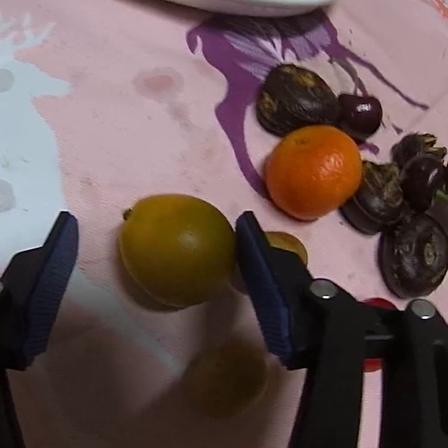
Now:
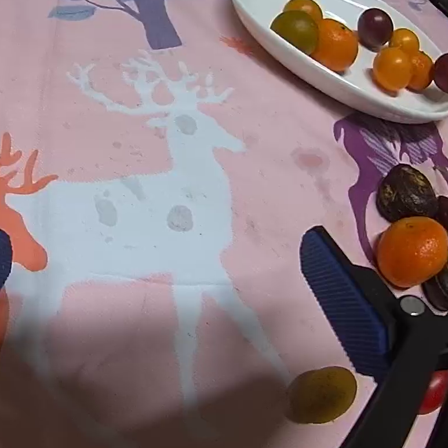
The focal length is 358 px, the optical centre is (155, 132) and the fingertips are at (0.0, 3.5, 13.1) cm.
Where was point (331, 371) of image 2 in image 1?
[231, 352]
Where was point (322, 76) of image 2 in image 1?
out of view
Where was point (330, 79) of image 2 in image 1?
out of view
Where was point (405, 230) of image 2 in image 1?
[295, 150]
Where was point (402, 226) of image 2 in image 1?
[291, 143]
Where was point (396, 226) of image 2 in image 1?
[284, 144]
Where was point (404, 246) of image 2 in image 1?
[296, 171]
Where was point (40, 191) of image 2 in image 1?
out of view
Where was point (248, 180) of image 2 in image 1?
[78, 127]
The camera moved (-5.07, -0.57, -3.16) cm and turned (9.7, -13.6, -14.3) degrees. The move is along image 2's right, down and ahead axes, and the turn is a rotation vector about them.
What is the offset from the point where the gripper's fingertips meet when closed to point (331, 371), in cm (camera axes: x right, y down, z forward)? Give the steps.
Same point in image 1: (231, 352)
Lens distortion: too large to triangulate
Depth by eye ≈ 11.3 cm
Right of the camera ≈ 7.5 cm
Down from the camera ≈ 10.1 cm
Offset = (right, down, depth) - fingertips = (7.5, 10.1, 11.3) - (0.0, 3.5, 13.1) = (7.5, 6.6, -1.8) cm
Is that point where the fingertips would close? no
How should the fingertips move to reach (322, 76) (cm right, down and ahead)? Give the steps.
Same point in image 1: out of view, so can't triangulate
Depth by eye ≈ 22.0 cm
Right of the camera ≈ 11.3 cm
Down from the camera ≈ -3.8 cm
Offset = (right, down, depth) - fingertips = (11.3, -3.8, 22.0) - (0.0, 3.5, 13.1) = (11.3, -7.3, 8.9) cm
Is that point where the fingertips would close? no
